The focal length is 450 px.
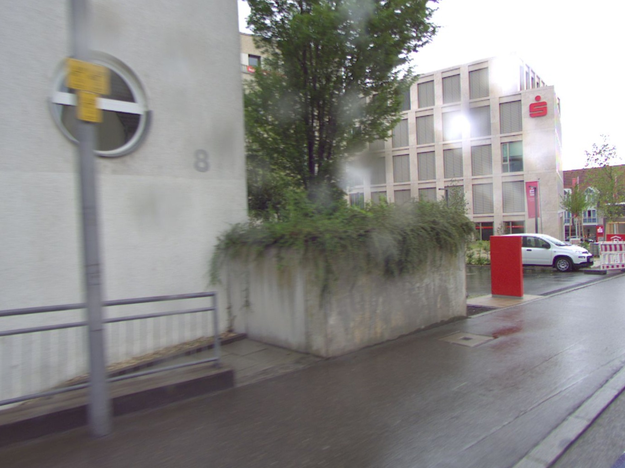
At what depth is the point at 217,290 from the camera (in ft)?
21.4

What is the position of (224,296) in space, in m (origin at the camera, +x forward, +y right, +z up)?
(6.60, -1.29, -0.88)

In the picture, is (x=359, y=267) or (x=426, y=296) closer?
(x=359, y=267)

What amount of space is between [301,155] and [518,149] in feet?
142

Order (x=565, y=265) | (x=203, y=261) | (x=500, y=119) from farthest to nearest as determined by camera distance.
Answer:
(x=500, y=119)
(x=565, y=265)
(x=203, y=261)

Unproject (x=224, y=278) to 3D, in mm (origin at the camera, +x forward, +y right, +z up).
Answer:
(6594, -1295, -635)

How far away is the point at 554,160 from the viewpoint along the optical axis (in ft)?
144

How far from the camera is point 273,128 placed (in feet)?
24.5

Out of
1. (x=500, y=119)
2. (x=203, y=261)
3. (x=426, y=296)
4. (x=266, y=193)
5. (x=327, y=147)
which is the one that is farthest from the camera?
(x=500, y=119)

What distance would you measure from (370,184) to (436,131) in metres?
8.82

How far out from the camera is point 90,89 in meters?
3.12

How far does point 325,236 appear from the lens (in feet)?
17.2

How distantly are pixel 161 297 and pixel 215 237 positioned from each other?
3.79 ft

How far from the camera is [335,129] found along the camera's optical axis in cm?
753

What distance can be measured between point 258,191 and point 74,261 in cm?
529

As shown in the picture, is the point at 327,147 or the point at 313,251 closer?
the point at 313,251

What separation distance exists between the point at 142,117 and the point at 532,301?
27.4 feet

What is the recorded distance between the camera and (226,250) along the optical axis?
21.2 feet

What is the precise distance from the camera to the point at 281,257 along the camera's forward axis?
18.5 ft

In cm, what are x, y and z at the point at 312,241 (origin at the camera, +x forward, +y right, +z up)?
(531, -1, -8)

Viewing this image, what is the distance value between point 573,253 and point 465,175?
99.7 feet

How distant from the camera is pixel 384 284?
241 inches

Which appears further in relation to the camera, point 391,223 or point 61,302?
point 391,223
